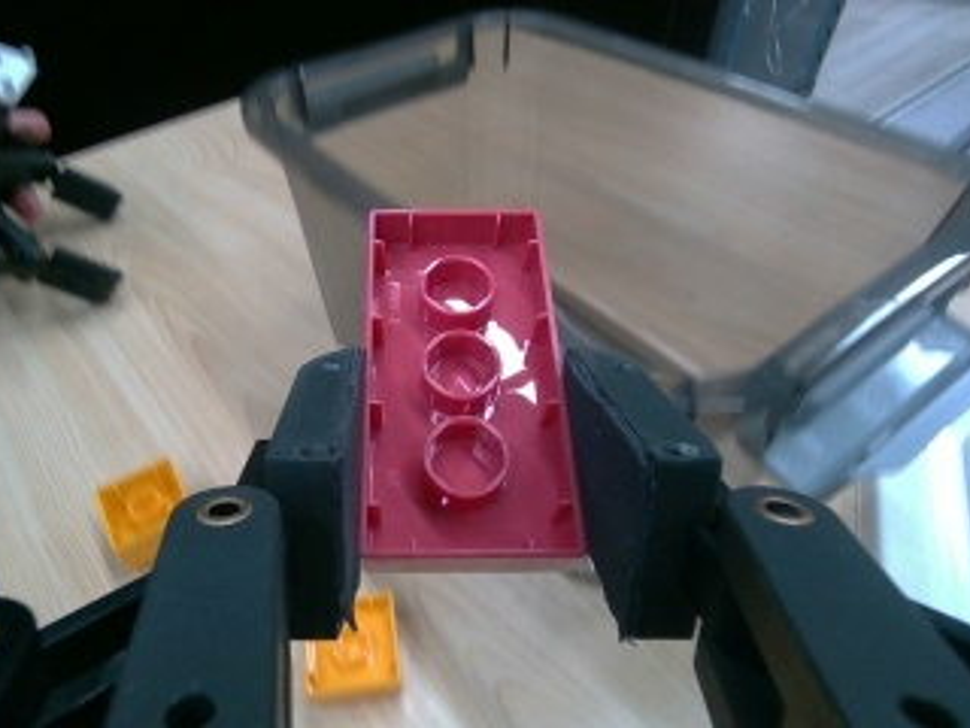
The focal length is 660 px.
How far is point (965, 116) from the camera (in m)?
1.83
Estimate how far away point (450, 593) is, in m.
0.25
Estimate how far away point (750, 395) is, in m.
0.14
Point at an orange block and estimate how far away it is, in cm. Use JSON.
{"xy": [353, 662], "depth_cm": 21.9}
